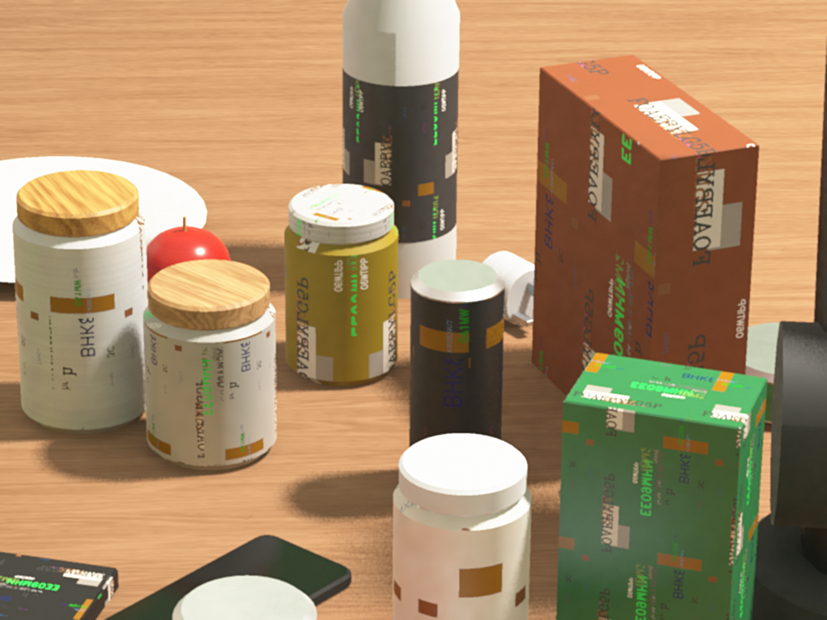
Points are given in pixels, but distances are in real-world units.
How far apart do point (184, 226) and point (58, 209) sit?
205 mm

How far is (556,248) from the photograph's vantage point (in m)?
1.798

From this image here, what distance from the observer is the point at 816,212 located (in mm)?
2091

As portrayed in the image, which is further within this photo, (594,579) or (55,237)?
(55,237)

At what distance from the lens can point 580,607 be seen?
148.3 cm

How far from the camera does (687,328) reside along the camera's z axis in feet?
5.571

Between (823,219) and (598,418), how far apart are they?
0.616ft

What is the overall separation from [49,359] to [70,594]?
21.4 cm

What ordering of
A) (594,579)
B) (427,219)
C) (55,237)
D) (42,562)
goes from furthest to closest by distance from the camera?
(427,219) → (55,237) → (42,562) → (594,579)

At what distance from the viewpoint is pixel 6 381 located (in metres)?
1.834

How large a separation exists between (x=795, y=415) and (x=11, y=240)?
71.3cm

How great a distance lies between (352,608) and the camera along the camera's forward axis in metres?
1.586

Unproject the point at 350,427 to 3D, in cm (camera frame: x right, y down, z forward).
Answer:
(-3.8, 7.1, 178.0)

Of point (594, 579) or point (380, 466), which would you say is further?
point (380, 466)

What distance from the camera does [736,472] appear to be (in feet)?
4.670

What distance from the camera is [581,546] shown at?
146.8 centimetres

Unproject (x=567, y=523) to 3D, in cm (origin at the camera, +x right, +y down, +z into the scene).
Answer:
(7.6, 10.6, 146.6)
